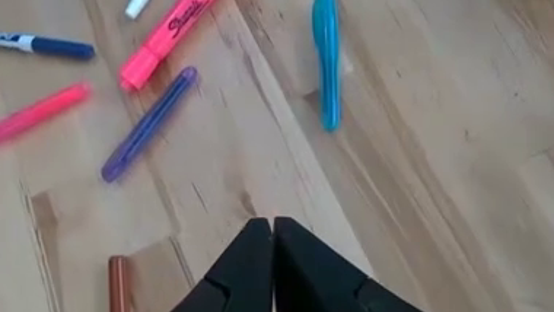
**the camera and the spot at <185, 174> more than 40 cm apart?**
No

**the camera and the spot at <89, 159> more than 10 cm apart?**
Yes

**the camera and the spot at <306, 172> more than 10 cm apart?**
Yes

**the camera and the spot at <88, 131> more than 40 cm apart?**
No

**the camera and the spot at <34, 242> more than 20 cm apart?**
Yes

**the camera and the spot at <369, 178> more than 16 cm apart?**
Yes

